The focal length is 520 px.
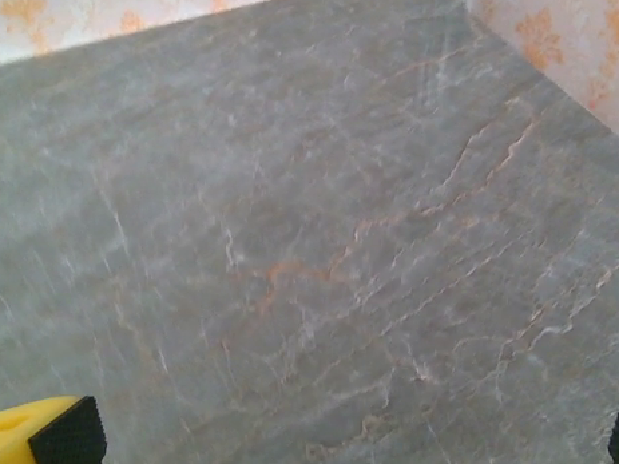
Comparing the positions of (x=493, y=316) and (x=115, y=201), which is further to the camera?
(x=115, y=201)

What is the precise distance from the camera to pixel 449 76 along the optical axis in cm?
33.4

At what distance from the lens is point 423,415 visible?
19.5 cm

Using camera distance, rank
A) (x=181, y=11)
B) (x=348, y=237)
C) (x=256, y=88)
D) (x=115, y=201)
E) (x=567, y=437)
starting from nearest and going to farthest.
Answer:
(x=567, y=437), (x=348, y=237), (x=115, y=201), (x=256, y=88), (x=181, y=11)

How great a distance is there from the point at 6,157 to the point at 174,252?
0.457 ft

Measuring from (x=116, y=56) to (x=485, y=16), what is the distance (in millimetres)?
313

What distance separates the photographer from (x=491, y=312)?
0.720 feet

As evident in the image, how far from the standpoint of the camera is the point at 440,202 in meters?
0.263

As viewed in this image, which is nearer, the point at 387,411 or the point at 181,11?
the point at 387,411

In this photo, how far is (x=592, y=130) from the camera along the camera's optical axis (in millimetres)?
288

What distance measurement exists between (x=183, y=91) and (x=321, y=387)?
0.227 metres

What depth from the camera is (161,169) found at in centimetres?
30.1

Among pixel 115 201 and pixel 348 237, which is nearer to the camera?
pixel 348 237

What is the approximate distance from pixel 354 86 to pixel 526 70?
114 millimetres

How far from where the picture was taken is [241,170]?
0.294m

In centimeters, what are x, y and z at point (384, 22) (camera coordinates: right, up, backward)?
(5.7, 15.8, -38.6)

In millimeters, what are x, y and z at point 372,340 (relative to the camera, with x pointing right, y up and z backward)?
(27, -45, -217)

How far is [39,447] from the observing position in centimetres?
8.1

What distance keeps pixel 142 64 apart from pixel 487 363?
30.6 cm

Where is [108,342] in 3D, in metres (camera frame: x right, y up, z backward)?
(-0.085, -0.047, -0.231)

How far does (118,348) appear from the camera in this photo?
22.9 centimetres

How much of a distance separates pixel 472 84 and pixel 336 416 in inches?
9.00

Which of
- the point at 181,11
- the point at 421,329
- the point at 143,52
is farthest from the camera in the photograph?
the point at 181,11
